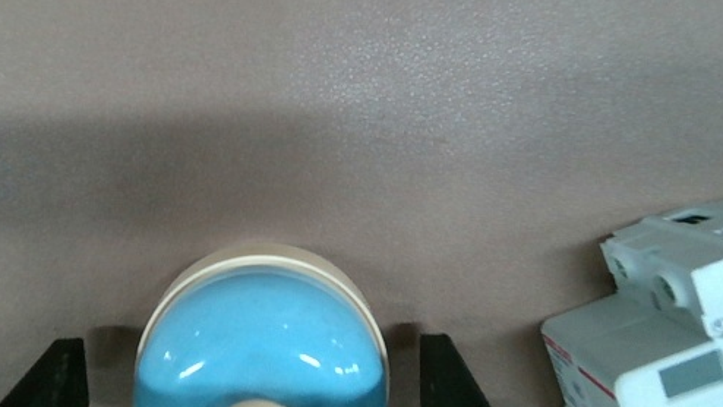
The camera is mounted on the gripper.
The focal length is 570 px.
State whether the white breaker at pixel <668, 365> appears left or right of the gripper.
Right.
